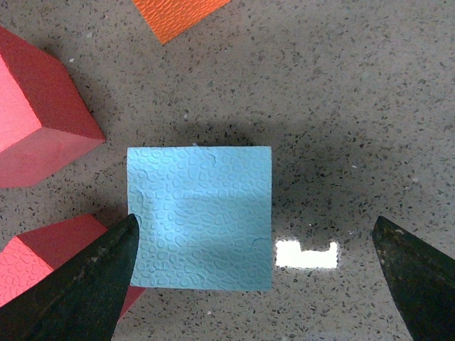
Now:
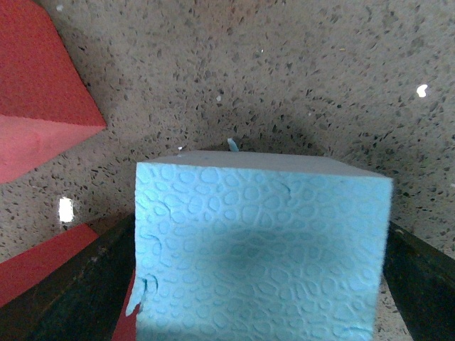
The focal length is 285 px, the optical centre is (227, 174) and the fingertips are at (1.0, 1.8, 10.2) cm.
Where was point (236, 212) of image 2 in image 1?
[185, 172]
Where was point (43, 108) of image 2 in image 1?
[64, 125]
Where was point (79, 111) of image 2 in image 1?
[87, 128]
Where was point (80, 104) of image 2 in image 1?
[87, 124]
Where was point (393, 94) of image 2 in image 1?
[305, 106]
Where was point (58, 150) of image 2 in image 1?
[70, 159]
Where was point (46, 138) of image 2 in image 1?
[65, 148]
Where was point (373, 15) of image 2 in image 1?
[286, 55]
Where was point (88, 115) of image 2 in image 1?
[93, 131]
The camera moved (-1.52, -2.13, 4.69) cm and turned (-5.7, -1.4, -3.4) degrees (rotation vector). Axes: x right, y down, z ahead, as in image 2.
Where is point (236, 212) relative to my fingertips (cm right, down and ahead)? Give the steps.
Same point in image 1: (185, 172)
Lens distortion: small
Without the rotation = (185, 172) rotated by (5.7, 1.4, 3.4) degrees = (193, 141)
Disparity in y = 141 - 212 = -71 px
Pixels from centre = 141 - 174 = -33 px
Depth = (focal length × move down - pixels from centre × move ahead) / disparity = (285 × (-2.13) - (-33) × 4.69) / (-71) = (-607.05 - (-154.77)) / (-71) = -452.28 / (-71) = 6.4 cm
Right of the camera = (x - centre x) × depth / focal length = (236 - 227) × 6.4 / 285 = 0.2 cm
Down from the camera = (y - centre y) × depth / focal length = (212 - 174) × 6.4 / 285 = 0.9 cm
Offset = (right, down, depth) - fingertips = (0.2, 0.9, 6.4) - (1.0, 1.8, 10.2) = (-0.8, -0.9, -3.8) cm
Between the fingers? no
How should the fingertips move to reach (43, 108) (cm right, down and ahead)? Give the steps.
Same point in image 1: (64, 125)
Lens distortion: small
Without the rotation = (64, 125) rotated by (5.7, 1.4, 3.4) degrees = (73, 87)
Disparity in x = 73 - 43 = 30 px
Pixels from centre = 73 - 227 = -154 px
Depth = (focal length × move right - pixels from centre × move ahead) / disparity = (285 × (-1.52) - (-154) × 4.69) / 30 = (-433.2 - (-722.26)) / 30 = 289.06 / 30 = 9.6 cm
Right of the camera = (x - centre x) × depth / focal length = (43 - 227) × 9.6 / 285 = -6.2 cm
Down from the camera = (y - centre y) × depth / focal length = (108 - 174) × 9.6 / 285 = -2.2 cm
Offset = (right, down, depth) - fingertips = (-6.2, -2.2, 9.6) - (1.0, 1.8, 10.2) = (-7.2, -4.0, -0.6) cm
Between the fingers? no
